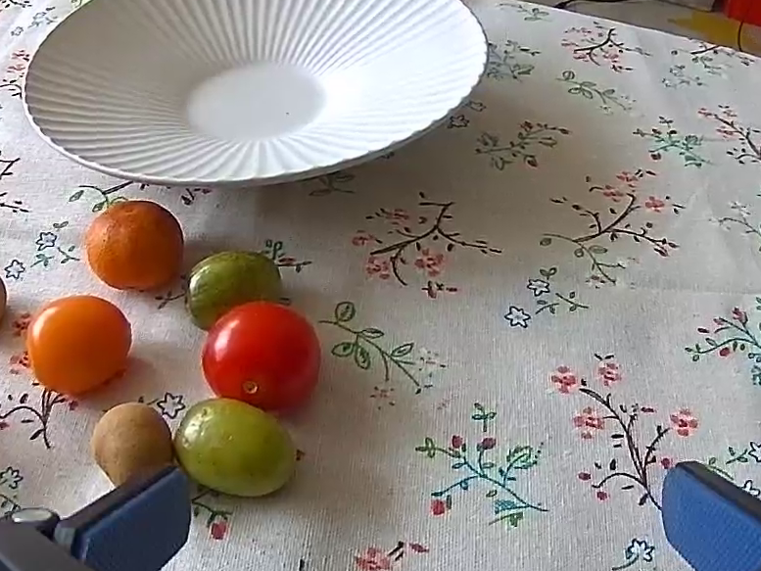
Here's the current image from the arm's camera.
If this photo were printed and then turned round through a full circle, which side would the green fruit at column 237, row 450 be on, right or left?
left
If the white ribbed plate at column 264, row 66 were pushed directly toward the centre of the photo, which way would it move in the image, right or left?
right
